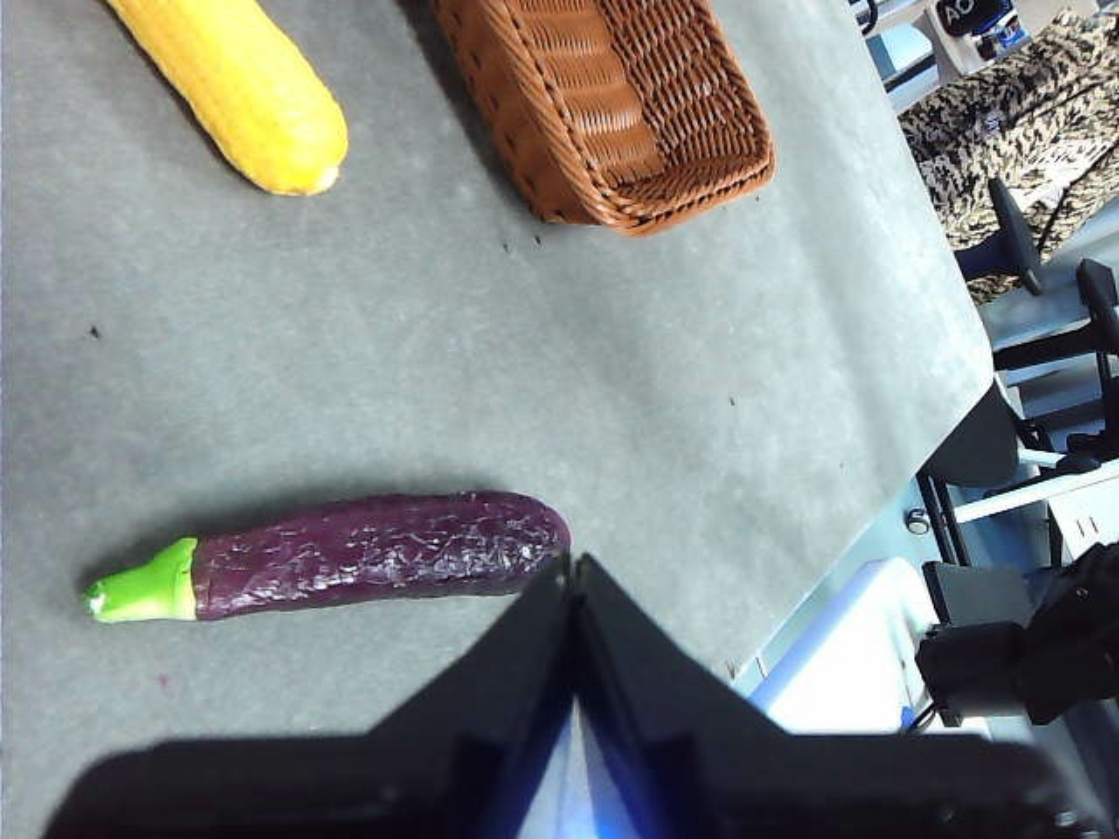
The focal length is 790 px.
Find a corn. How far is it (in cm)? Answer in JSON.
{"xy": [247, 90], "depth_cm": 27.6}
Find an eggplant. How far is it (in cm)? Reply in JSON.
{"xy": [376, 553], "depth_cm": 26.1}
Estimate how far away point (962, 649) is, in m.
0.540
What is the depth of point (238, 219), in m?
0.299
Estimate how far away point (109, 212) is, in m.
0.268
